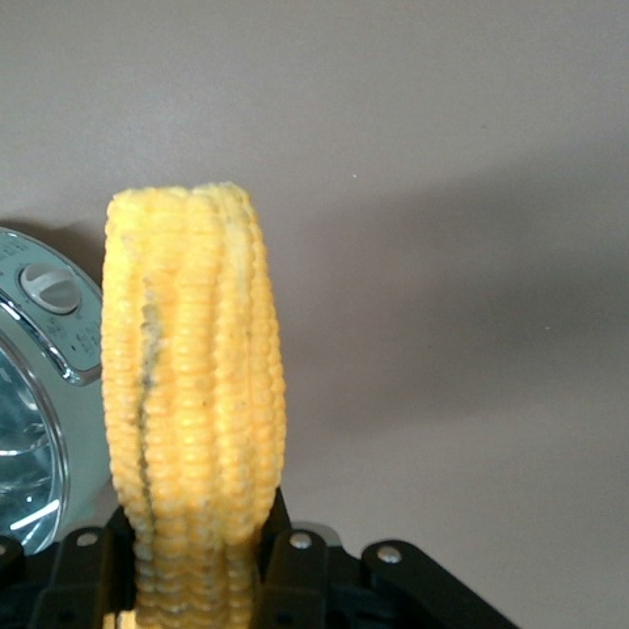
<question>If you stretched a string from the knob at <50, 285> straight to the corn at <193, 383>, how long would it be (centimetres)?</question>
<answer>25.8 centimetres</answer>
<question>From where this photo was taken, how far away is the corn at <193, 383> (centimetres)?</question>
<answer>11.4 centimetres</answer>
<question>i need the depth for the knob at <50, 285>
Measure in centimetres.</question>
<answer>34.0 centimetres</answer>
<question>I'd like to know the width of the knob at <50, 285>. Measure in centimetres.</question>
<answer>3.8 centimetres</answer>
